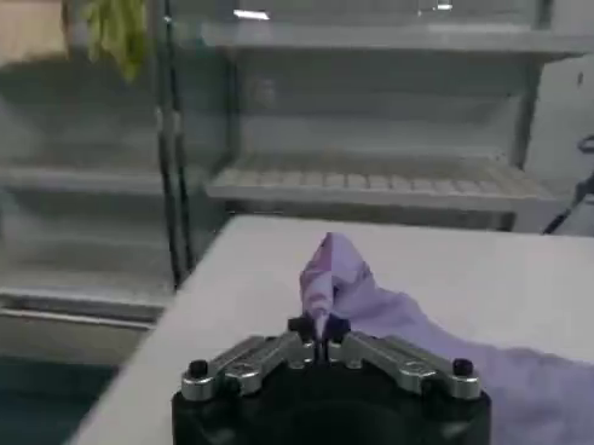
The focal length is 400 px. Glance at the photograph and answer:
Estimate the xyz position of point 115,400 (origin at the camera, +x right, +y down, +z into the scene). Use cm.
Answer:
(-14.0, 13.8, 30.3)

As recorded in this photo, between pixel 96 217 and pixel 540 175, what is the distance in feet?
5.129

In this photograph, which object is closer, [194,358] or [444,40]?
[194,358]

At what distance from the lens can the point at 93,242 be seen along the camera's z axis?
1531mm

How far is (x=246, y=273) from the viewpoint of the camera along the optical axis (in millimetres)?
485

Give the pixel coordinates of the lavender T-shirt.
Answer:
[414, 333]

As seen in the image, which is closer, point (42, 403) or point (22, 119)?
point (42, 403)

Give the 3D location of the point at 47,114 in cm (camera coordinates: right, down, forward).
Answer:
(-88.5, -38.4, 140.5)

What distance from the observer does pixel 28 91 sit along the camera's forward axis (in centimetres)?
138.4

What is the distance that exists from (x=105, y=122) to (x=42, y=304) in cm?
64.2

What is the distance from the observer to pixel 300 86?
128.1 cm

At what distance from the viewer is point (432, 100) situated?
1256mm

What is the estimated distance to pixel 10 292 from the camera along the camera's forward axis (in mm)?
1192

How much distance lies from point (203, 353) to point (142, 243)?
1.271 meters

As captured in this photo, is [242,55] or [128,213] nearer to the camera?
[242,55]

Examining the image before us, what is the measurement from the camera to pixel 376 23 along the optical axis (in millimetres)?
1217

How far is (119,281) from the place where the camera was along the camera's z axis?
1.268 m

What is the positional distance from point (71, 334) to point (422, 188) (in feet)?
3.418
